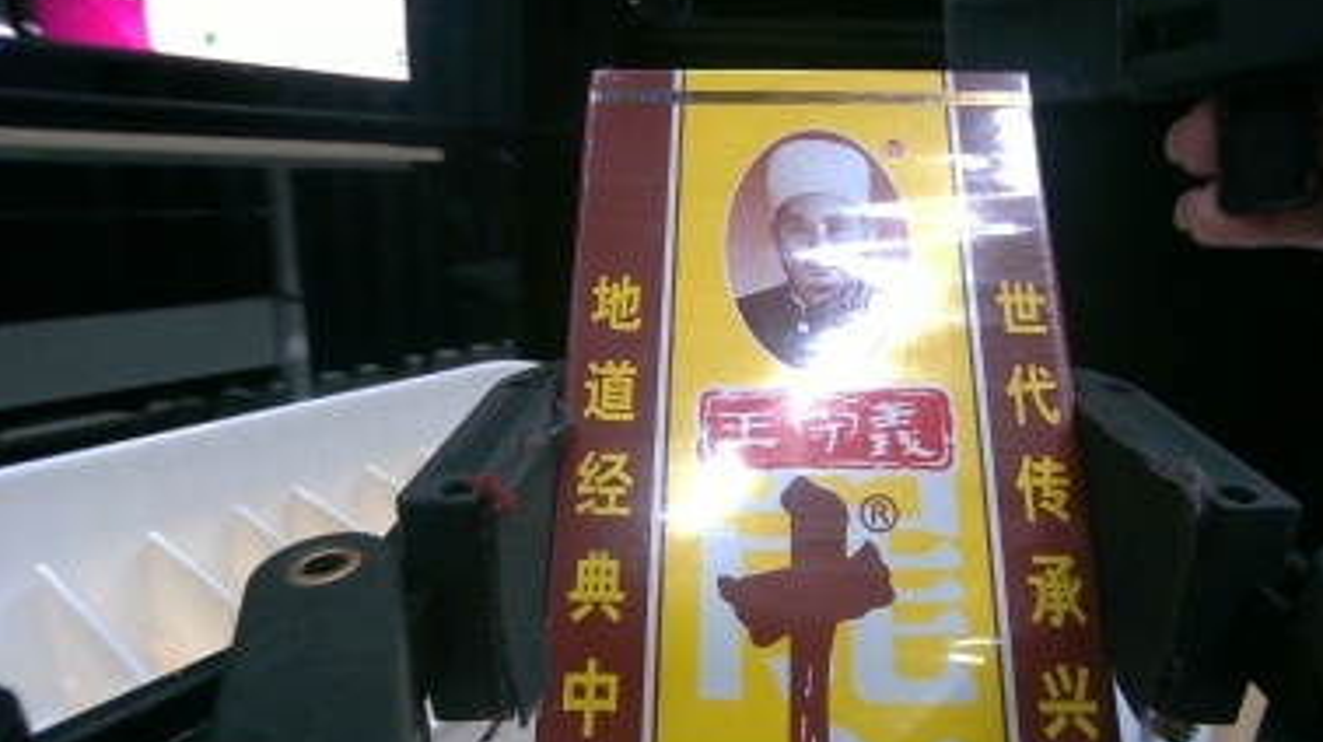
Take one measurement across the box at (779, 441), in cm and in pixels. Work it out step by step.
Actual span ≈ 5.0 cm
Edges: (572, 441), (1072, 441)
Span in the image = 1072 - 572 = 500 px
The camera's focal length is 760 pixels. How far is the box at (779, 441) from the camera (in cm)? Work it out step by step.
Depth = focal length · actual span / span in the image = 760 · 5.0 / 500 = 7.6 cm
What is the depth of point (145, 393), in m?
1.875
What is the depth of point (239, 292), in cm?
185.4
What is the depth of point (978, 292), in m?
0.081
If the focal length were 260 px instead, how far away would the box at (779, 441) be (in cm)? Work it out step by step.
Depth = focal length · actual span / span in the image = 260 · 5.0 / 500 = 2.6 cm
